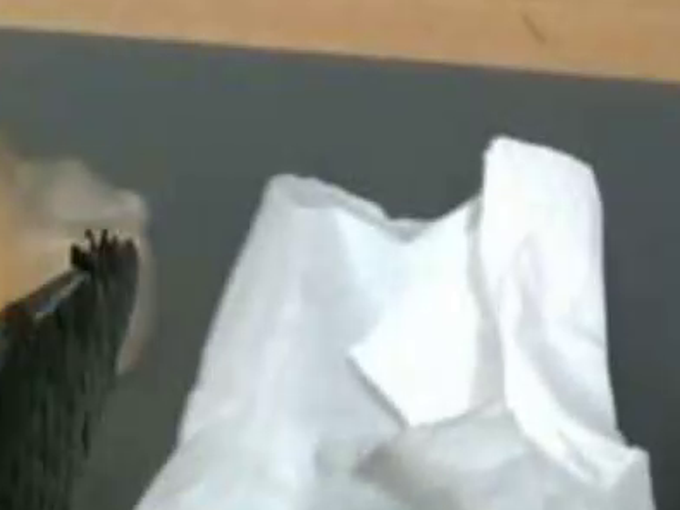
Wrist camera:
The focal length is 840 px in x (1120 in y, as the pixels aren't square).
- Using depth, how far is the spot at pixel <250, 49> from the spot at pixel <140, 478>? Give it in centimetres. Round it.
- 11 cm
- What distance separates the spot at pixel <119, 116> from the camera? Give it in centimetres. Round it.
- 24 cm
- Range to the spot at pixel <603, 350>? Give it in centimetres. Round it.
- 15 cm
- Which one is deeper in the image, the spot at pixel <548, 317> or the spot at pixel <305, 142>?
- The spot at pixel <305, 142>
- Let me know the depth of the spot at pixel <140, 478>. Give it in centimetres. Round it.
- 17 cm
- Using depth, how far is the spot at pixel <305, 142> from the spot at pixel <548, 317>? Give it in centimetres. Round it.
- 9 cm
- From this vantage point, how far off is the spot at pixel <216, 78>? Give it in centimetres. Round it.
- 24 cm
